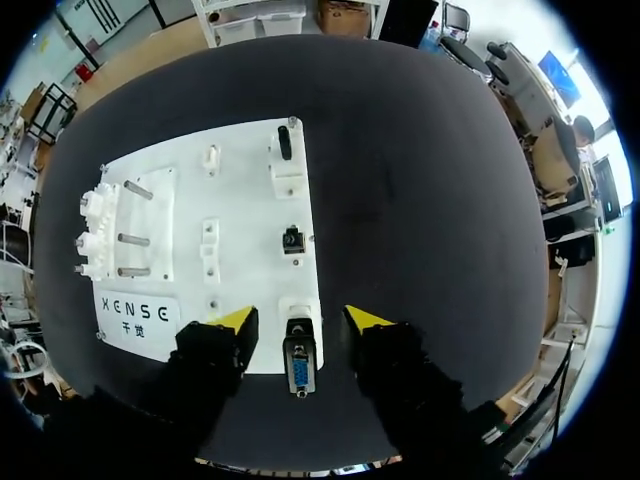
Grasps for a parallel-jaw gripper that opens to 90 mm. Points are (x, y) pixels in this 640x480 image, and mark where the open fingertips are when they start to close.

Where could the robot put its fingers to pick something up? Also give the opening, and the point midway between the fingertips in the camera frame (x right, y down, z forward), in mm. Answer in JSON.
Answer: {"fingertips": [[270, 244], [318, 242]], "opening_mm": 40, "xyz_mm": [-12, 8, 177]}

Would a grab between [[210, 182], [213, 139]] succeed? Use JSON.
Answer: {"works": true}

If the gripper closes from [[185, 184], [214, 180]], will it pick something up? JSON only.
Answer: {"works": false, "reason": "misses"}

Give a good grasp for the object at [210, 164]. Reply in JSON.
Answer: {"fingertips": [[198, 160], [228, 158]]}

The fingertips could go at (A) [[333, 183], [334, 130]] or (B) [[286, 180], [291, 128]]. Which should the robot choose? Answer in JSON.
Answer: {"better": "B", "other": "misses"}

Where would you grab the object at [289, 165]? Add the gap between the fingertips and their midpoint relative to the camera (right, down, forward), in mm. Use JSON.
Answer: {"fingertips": [[265, 152], [306, 148]], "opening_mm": 35, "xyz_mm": [-19, -71, 170]}

